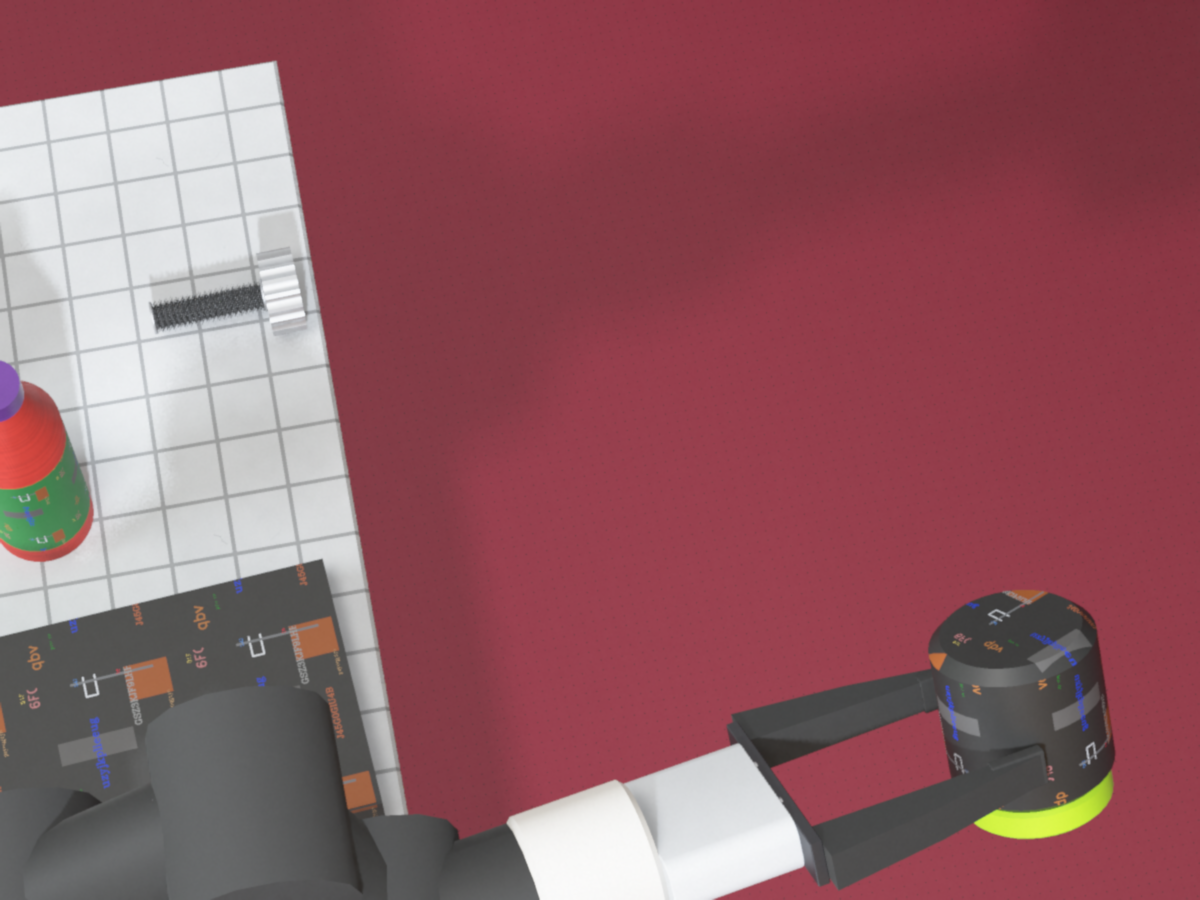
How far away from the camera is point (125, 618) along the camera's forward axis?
5.727 ft

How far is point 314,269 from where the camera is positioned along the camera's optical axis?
8.874 ft

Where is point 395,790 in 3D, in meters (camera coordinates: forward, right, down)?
(1.727, -0.110, 0.182)

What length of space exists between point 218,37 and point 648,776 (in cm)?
142.5

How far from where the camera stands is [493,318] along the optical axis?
105.67 inches

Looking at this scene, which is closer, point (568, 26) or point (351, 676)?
point (351, 676)

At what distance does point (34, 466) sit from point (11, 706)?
0.14m

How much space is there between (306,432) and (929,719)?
0.86 meters

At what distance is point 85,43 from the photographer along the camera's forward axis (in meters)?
2.80

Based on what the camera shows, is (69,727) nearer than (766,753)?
No

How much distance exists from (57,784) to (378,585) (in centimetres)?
88.7

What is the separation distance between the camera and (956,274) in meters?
2.70

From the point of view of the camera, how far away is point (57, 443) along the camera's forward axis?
5.540 ft

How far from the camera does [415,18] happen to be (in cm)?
280.8

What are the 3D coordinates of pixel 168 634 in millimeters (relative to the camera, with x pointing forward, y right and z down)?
(1742, -233, 100)

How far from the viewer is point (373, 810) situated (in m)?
1.71

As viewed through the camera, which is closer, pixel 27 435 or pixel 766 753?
pixel 766 753
